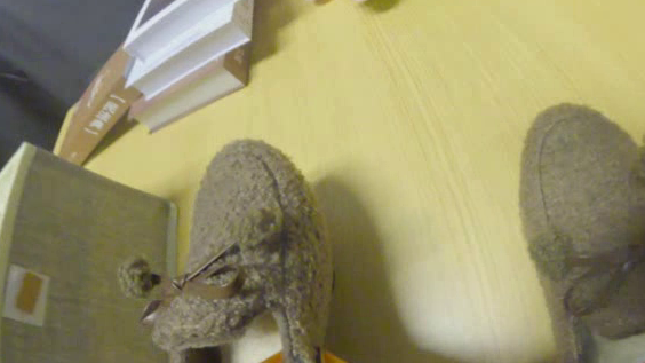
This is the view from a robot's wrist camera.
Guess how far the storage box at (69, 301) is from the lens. Approximately 211 mm
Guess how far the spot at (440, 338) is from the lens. Approximately 212 mm
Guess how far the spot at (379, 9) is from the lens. Approximately 360 mm
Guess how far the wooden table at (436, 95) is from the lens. Approximately 288 mm
